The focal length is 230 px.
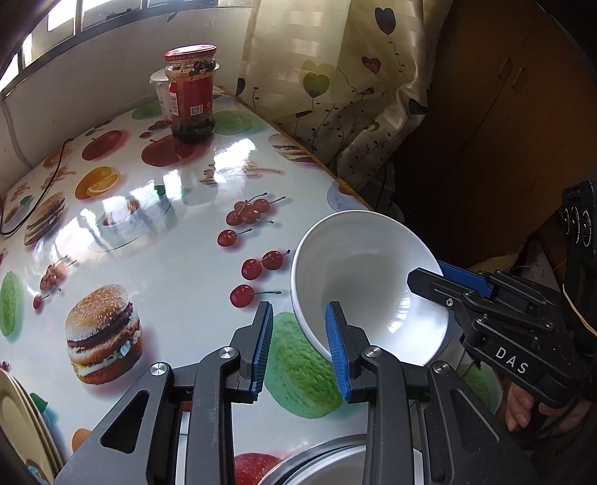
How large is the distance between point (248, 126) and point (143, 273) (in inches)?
10.22

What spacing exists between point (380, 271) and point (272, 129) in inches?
10.78

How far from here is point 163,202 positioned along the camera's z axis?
0.214m

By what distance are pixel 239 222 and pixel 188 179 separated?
91 mm

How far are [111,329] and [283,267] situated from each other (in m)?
0.167

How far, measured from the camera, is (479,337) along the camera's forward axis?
7.7 cm

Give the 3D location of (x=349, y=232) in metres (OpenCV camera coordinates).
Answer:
(0.036, -0.012, 0.154)

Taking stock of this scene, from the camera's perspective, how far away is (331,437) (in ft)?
0.439

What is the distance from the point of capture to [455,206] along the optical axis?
71.1 cm

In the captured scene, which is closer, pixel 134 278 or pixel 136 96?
pixel 134 278

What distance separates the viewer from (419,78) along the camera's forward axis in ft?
0.937

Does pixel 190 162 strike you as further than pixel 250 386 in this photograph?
Yes

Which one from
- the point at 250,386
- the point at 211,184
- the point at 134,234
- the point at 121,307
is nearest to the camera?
the point at 250,386

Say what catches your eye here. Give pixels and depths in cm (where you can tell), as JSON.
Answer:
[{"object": "black cable", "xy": [49, 186]}, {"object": "white bowl", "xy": [365, 290], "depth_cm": 15.9}, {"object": "metal-rimmed bowl", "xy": [335, 463]}, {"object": "curtain", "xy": [335, 75], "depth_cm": 34.6}, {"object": "white cup", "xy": [160, 89], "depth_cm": 23.9}, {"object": "red-lidded jar", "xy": [192, 93], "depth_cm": 21.0}]

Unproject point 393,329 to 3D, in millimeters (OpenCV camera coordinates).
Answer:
(68, 56, 146)

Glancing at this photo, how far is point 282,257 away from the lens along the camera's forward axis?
20.6 cm

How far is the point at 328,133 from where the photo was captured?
0.419 meters

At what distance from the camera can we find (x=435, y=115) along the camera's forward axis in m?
0.603
